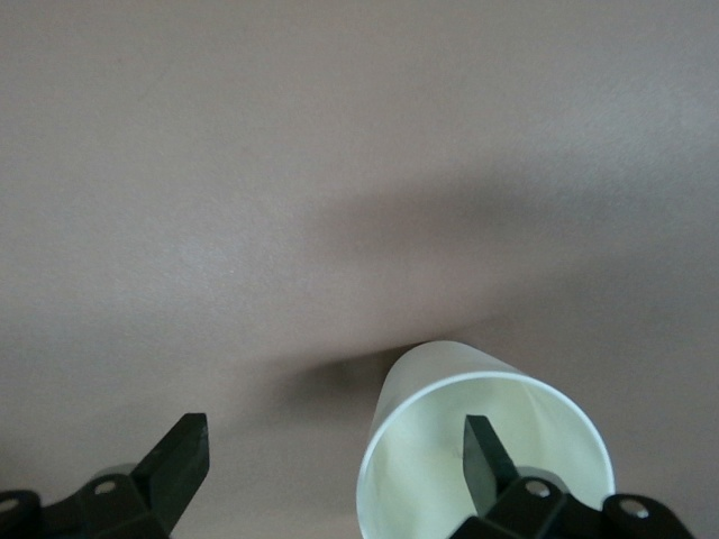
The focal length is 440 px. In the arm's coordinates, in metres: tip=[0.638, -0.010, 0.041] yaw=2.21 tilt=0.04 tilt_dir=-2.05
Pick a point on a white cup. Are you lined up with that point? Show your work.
White cup: at (412, 493)
Going straight down, the gripper lands at: (343, 399)
Gap right in the picture ≈ 0.030 m
Gap up in the picture ≈ -0.028 m
Picture right, in the arm's axes = (cos(yaw), sin(yaw)) = (cos(2.21), sin(2.21)) = (-0.597, 0.803)
Picture up, in the arm's axes = (-sin(yaw), cos(yaw)) = (-0.803, -0.597)
Move = gap right × picture right + gap up × picture up = 0.030 × (-0.597, 0.803) + (-0.028) × (-0.803, -0.597) = (0.005, 0.041) m
New position = tip + move = (0.638, -0.010) + (0.005, 0.041) = (0.643, 0.031) m
Length of the move = √(0.005² + 0.041²) = 0.041 m
Lined up (within 0.02 m)? 0.041 ≥ 0.02, so no
